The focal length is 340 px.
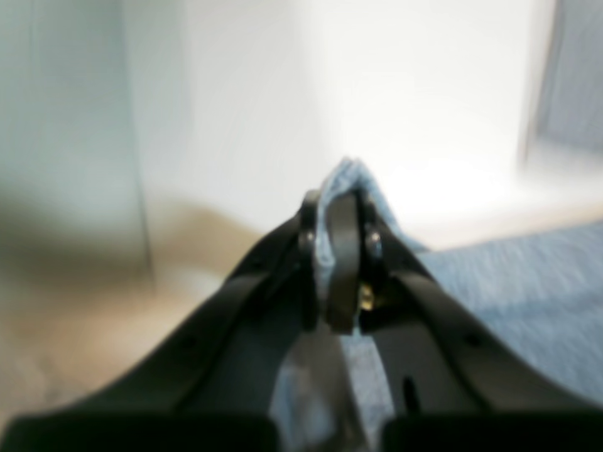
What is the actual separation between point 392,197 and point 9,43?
1.381ft

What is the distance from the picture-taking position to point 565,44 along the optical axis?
0.22 m

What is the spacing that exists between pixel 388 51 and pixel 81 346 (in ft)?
1.15

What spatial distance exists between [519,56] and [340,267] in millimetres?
237

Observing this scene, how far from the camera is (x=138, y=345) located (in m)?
0.29

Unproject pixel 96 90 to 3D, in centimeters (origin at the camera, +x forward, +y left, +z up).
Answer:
(33.9, 19.0, 12.7)

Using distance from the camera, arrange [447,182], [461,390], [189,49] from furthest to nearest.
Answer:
[189,49] > [447,182] > [461,390]

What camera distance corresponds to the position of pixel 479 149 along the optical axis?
229 mm

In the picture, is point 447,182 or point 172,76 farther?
point 172,76

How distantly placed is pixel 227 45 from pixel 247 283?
0.29 metres

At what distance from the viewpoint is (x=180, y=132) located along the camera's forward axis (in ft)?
1.03

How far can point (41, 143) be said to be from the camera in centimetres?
35.0

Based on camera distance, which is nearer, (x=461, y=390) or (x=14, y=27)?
(x=461, y=390)

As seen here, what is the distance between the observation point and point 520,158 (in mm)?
220

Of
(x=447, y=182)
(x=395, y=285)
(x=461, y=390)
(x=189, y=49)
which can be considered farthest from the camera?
(x=189, y=49)

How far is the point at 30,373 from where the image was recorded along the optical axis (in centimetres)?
31.6

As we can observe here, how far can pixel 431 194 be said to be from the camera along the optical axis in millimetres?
235

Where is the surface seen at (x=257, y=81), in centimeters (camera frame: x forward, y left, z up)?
(29.5, 3.6, 12.2)

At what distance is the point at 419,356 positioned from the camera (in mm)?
69

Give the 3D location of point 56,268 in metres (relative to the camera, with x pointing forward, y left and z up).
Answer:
(0.328, 0.219, -0.039)

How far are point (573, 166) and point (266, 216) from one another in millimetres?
220

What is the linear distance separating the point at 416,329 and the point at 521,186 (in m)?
0.20

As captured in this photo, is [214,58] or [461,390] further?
[214,58]
